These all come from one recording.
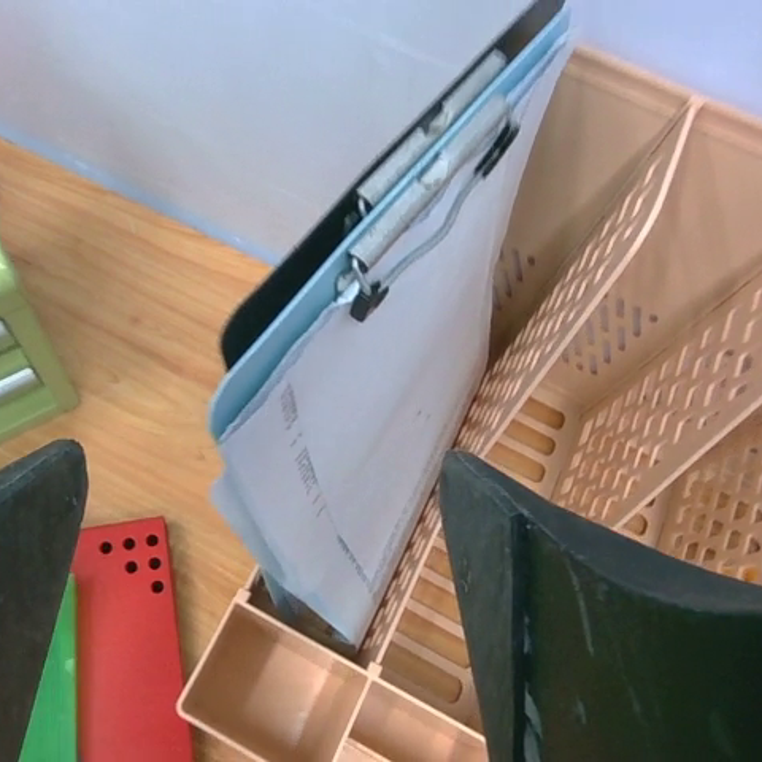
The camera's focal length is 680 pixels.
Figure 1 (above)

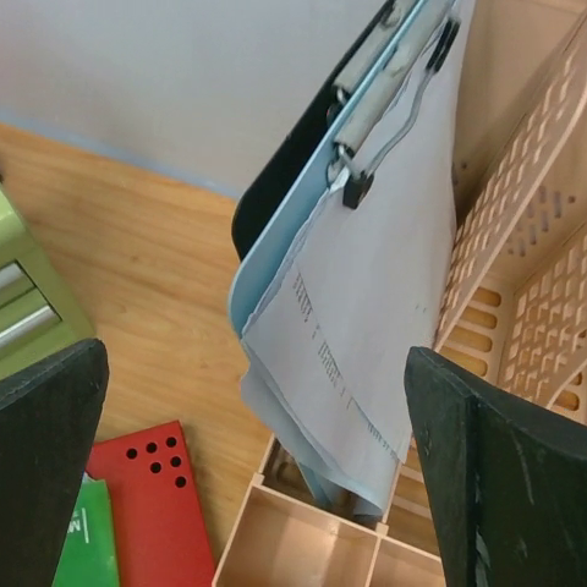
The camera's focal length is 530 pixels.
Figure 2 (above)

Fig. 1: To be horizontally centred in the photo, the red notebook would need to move right.
